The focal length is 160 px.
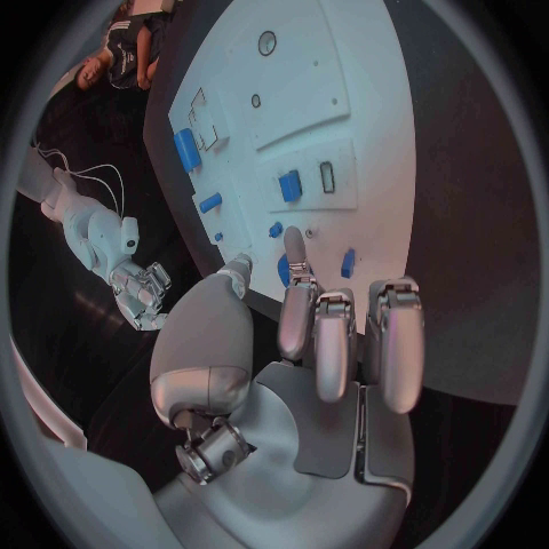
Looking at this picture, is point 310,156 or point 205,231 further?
point 205,231

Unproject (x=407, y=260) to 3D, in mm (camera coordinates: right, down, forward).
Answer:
(137, -12, 131)

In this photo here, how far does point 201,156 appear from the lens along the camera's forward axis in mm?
229

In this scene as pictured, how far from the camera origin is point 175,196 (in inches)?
16.28

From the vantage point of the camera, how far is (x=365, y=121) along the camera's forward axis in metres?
0.09

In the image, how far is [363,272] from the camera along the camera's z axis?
17.4 cm

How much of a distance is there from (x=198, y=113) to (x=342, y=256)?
10.06 inches

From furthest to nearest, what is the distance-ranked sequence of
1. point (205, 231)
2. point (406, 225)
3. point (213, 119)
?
point (205, 231) → point (213, 119) → point (406, 225)

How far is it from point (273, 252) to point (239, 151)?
0.14m

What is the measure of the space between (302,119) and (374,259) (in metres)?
0.14

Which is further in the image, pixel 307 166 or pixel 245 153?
pixel 245 153

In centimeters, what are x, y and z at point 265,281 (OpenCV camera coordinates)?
(-2.5, 1.1, 31.8)

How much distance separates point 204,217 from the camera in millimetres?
315

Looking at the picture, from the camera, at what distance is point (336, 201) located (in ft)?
0.47

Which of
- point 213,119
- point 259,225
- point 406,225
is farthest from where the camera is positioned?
point 259,225

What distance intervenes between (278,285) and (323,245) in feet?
0.42

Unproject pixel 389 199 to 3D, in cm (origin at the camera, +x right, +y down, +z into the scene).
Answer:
(10.2, -5.6, 11.6)

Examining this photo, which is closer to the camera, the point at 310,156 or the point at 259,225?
the point at 310,156

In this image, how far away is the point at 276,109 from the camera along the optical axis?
12.2 centimetres

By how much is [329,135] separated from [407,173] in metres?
0.07

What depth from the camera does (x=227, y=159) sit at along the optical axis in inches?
7.98

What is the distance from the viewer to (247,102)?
5.18 inches

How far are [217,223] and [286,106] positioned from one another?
22.3 centimetres
